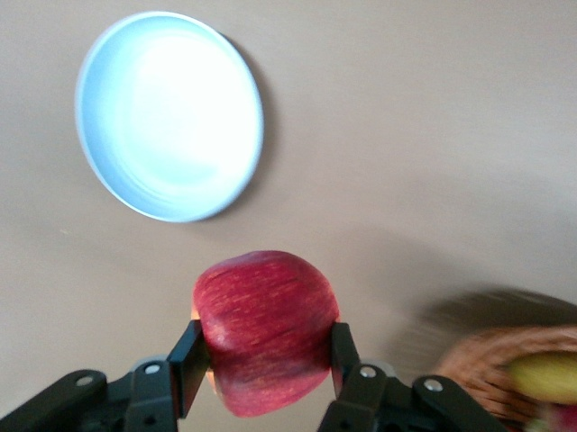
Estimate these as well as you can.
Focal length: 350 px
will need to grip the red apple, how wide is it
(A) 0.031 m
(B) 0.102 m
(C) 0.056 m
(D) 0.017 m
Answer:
C
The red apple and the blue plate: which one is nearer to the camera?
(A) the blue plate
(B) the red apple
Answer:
B
